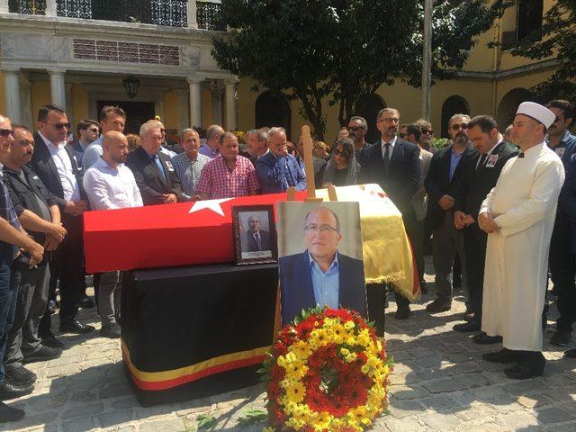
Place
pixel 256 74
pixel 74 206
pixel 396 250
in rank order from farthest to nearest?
pixel 256 74 → pixel 74 206 → pixel 396 250

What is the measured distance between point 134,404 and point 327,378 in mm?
1349

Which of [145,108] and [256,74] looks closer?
[256,74]

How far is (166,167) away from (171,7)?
34.9 feet

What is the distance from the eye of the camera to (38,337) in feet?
13.5

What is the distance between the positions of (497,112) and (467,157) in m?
17.3

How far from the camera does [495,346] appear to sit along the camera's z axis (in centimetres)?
423

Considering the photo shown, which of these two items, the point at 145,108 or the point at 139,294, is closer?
the point at 139,294

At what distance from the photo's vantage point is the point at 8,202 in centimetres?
305

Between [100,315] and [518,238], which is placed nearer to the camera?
[518,238]

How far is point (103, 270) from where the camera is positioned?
3162mm

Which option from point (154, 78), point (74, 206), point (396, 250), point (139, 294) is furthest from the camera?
point (154, 78)

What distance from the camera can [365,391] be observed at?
2.81 m

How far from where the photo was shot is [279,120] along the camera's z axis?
17.3 m

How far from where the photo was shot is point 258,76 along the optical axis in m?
12.5

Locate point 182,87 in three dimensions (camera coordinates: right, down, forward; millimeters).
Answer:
(-3468, -4206, 15508)

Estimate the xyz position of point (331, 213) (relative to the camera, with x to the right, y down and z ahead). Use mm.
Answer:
(284, -15, 3078)

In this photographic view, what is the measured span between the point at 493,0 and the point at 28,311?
19251 millimetres

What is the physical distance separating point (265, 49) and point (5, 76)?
22.0ft

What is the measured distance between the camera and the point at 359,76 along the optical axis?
12891 mm

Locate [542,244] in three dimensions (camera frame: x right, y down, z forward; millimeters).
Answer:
(1902, 212, 3537)

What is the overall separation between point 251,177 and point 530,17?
1752cm

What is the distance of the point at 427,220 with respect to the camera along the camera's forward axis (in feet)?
17.8
